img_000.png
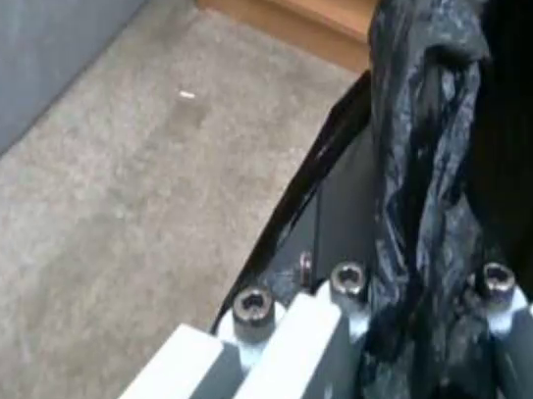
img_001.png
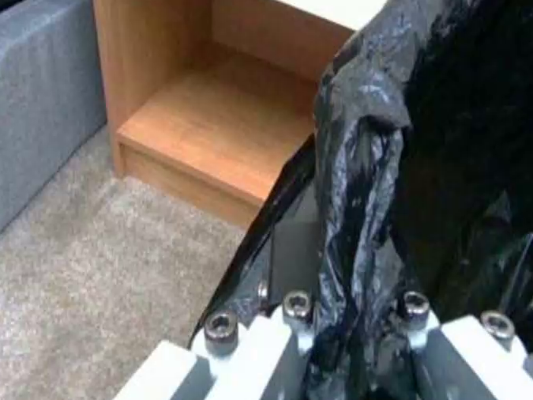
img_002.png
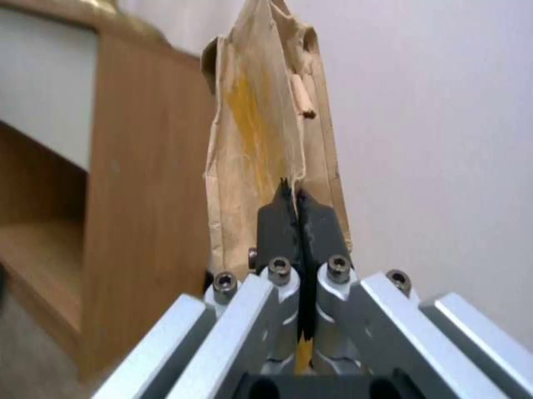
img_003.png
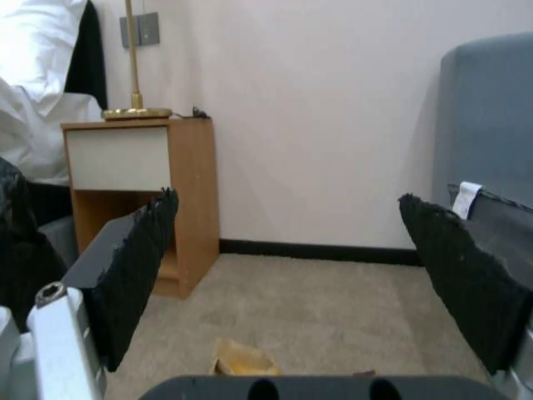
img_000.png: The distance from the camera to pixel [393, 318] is 8.9 centimeters.
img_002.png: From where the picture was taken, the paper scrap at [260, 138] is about 15.9 centimeters away.
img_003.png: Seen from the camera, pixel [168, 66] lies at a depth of 113.1 centimeters.
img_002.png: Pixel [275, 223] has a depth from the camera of 11.5 centimeters.
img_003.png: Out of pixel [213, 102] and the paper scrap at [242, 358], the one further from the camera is pixel [213, 102].
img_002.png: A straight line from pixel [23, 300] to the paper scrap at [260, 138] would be 65.4 centimeters long.
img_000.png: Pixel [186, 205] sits 62.0 centimeters from the camera.
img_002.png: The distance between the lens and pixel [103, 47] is 37.1 centimeters.
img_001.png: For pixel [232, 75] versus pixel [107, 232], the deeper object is pixel [232, 75].
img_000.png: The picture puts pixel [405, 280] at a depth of 9.0 centimeters.
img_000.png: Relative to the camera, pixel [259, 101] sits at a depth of 75.9 centimeters.
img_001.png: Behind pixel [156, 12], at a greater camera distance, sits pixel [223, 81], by 11.4 centimeters.
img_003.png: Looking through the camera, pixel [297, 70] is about 101.9 centimeters away.
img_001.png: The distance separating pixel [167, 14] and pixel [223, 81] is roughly 13.1 centimeters.
